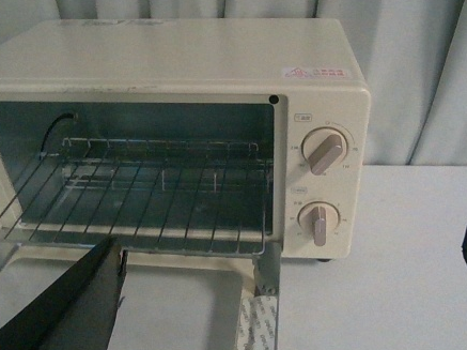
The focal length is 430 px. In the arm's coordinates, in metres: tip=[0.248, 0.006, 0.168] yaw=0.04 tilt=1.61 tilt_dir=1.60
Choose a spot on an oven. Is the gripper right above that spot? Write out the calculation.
Oven: at (199, 141)
Spot straight below the gripper: below the image
Offset right in the image ≈ -0.066 m
Offset up in the image ≈ 0.403 m
Image right, in the arm's axes = (cos(yaw), sin(yaw)) = (cos(0.04), sin(0.04)) = (0.999, 0.040)
Image up, in the arm's axes = (-sin(yaw), cos(yaw)) = (-0.040, 0.999)
Move = offset right · image right + offset up · image up = -0.066 · (0.999, 0.040) + 0.403 · (-0.040, 0.999) = (-0.082, 0.400) m
Target = tip + move = (0.248, 0.006) + (-0.082, 0.400) = (0.166, 0.406) m
Distance to move = √((-0.082)² + 0.400²) = 0.408 m
Lined up (within 0.02 m)? 0.408 ≥ 0.02, so no
